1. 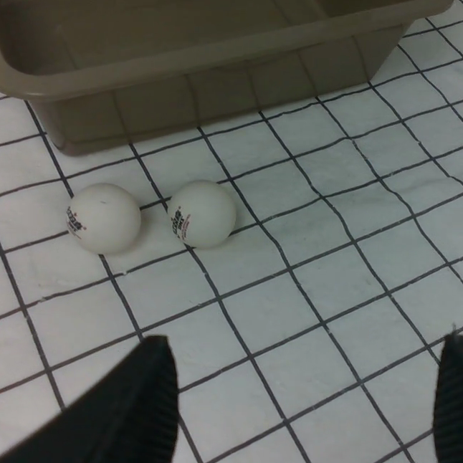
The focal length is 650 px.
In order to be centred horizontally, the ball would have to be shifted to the right.
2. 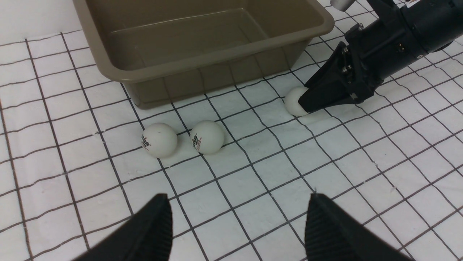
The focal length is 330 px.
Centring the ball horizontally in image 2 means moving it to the right.
